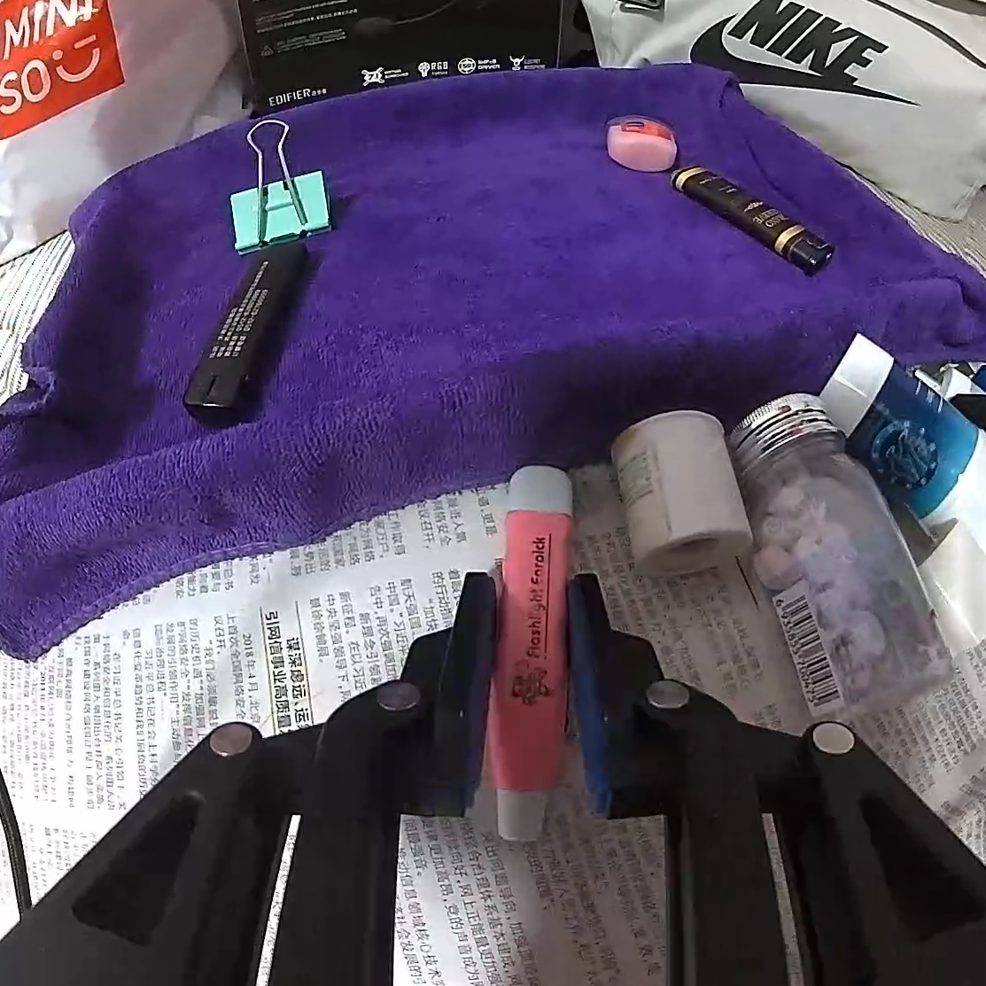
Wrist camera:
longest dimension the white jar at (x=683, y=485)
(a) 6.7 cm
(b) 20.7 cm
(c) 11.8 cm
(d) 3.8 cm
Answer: (d) 3.8 cm
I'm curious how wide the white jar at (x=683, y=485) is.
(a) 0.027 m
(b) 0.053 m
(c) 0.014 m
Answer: (a) 0.027 m
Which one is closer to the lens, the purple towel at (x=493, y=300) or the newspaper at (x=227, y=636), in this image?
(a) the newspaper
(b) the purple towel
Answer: (a) the newspaper
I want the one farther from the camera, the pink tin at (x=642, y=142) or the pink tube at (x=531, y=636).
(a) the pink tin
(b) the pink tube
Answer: (a) the pink tin
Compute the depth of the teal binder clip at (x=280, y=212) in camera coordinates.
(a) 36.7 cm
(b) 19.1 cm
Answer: (b) 19.1 cm
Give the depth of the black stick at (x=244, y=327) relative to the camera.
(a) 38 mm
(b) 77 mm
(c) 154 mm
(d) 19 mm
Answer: (c) 154 mm
